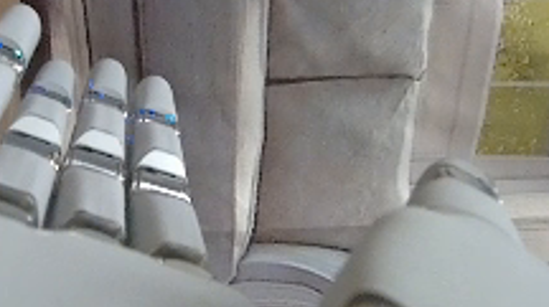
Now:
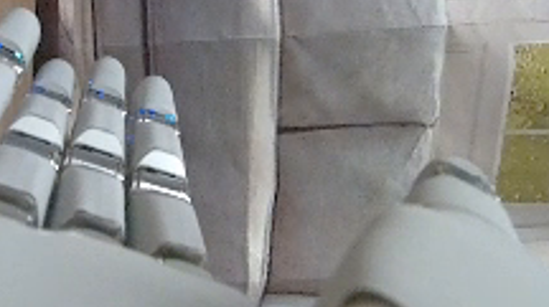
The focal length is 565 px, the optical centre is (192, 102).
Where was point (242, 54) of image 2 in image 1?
[232, 4]
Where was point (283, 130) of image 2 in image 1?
[271, 82]
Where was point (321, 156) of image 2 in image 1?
[308, 107]
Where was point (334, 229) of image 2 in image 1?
[320, 180]
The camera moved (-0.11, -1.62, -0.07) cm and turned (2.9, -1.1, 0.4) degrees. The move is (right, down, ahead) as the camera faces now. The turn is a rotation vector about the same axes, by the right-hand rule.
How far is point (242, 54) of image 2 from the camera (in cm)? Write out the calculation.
Match in image 1: (232, 4)
Lens distortion: small, but non-square pixels can throw off triangulation
Estimated depth ≈ 51.5 cm
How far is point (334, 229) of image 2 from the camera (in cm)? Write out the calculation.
Match in image 1: (320, 180)
Lens distortion: small, but non-square pixels can throw off triangulation
Estimated depth ≈ 55.8 cm
